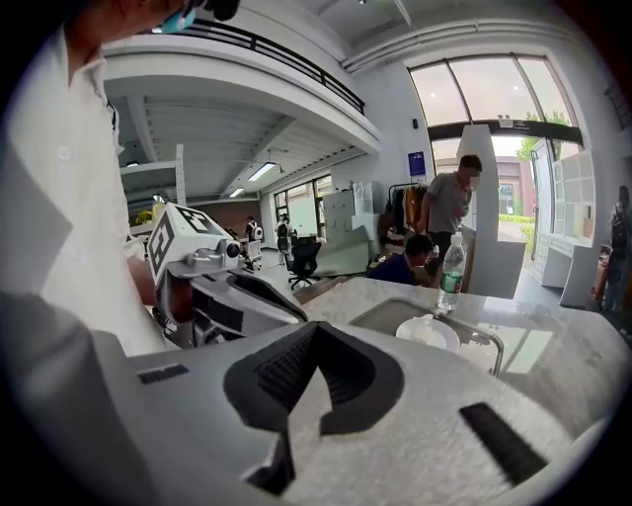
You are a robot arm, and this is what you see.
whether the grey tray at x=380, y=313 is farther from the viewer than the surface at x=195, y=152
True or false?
false

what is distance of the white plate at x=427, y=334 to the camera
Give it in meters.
about 0.30 m

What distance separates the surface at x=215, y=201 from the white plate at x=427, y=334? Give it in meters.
about 6.16 m

